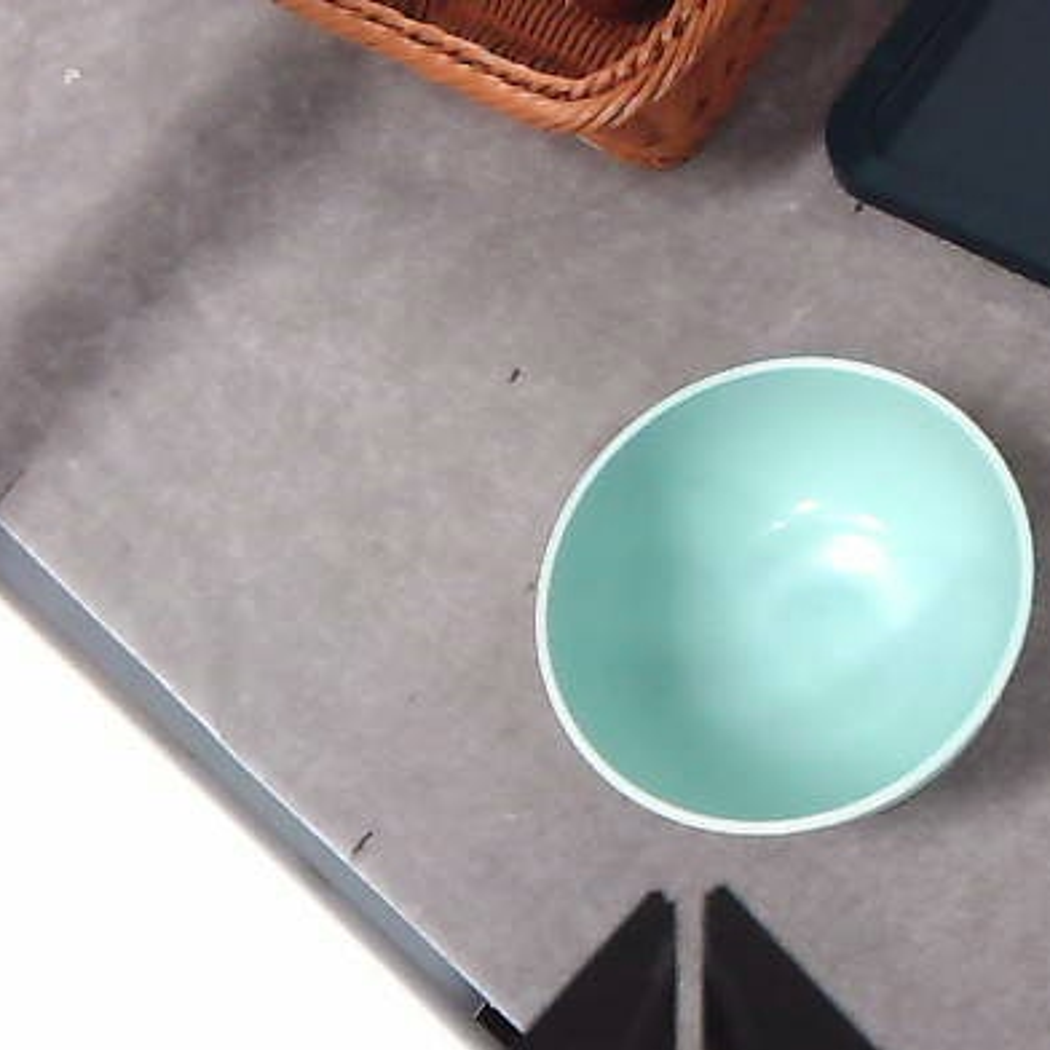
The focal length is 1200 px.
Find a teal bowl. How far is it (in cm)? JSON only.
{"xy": [788, 598], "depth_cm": 33.9}
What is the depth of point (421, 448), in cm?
40.1
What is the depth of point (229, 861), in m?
0.371
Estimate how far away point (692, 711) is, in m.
0.329
